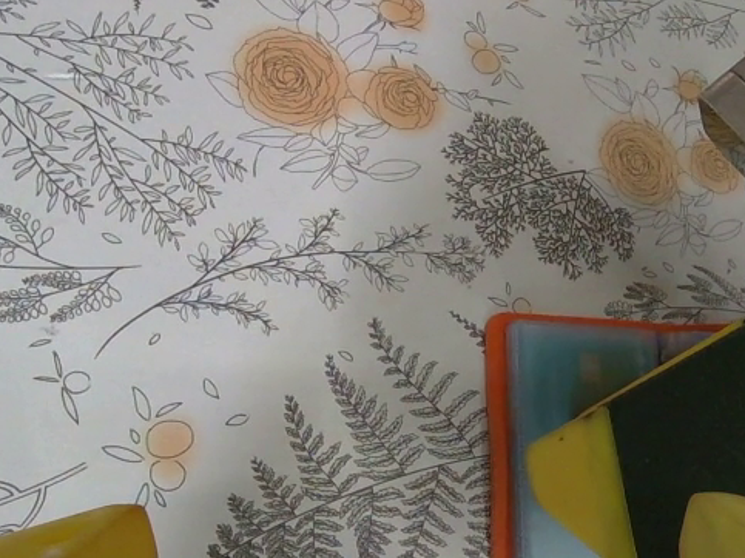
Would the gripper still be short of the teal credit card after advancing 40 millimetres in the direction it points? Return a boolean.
True
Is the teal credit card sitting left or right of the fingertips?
Right.
